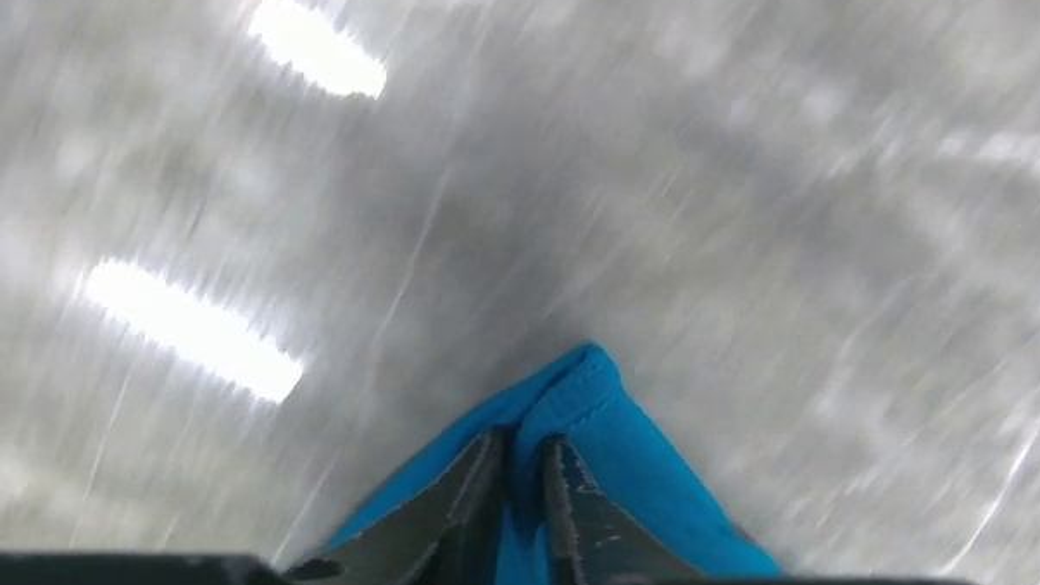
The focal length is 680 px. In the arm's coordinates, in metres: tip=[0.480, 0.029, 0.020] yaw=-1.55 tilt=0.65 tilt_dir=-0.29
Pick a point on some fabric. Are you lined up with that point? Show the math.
Fabric: at (576, 397)
Spot straight below the gripper: (522, 446)
Gap right in the image ≈ 0.012 m
Gap up in the image ≈ 0.011 m
Image right, in the arm's axes = (cos(yaw), sin(yaw)) = (cos(-1.55), sin(-1.55)) = (0.021, -1.000)
Image up, in the arm's axes = (-sin(yaw), cos(yaw)) = (1.000, 0.021)
Move = gap right · image right + gap up · image up = 0.012 · (0.021, -1.000) + 0.011 · (1.000, 0.021) = (0.011, -0.012) m
Goal = tip + move = (0.480, 0.029) + (0.011, -0.012) = (0.491, 0.017) m
Distance to move = √(0.011² + (-0.012)²) = 0.016 m
Lined up (within 0.02 m)? 0.016 < 0.02, so yes
